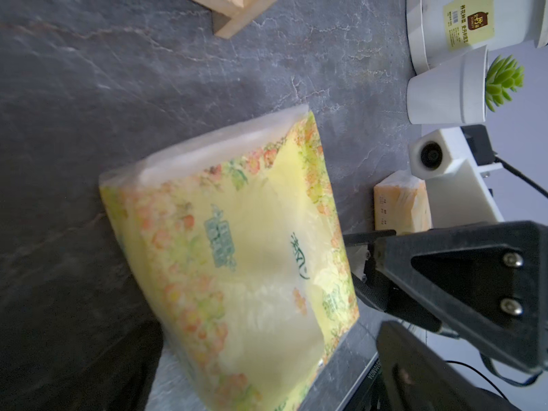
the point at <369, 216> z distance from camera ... 27.1 cm
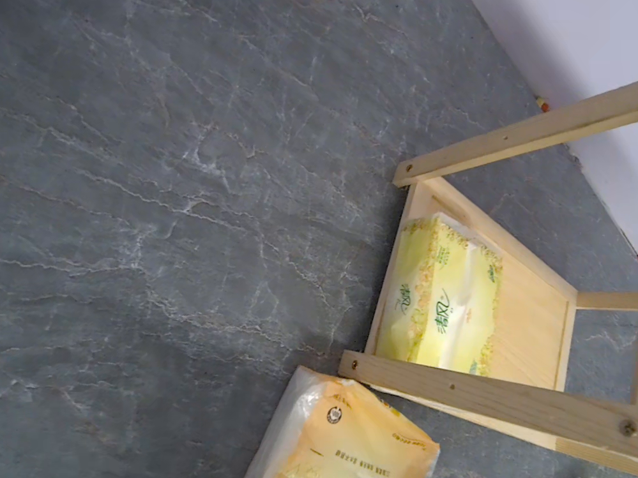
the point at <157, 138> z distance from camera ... 28.3 cm
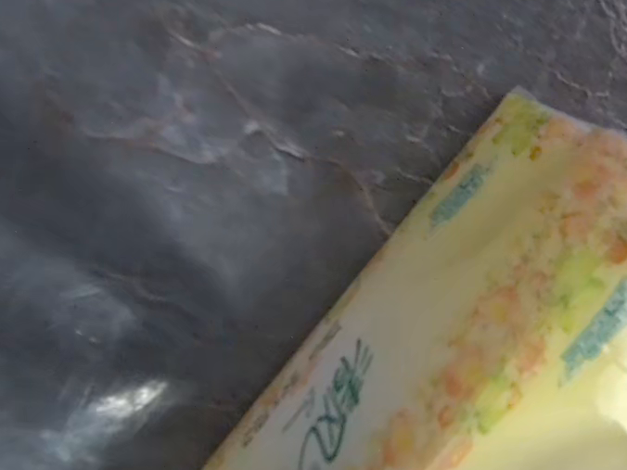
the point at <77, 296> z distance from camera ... 12.2 cm
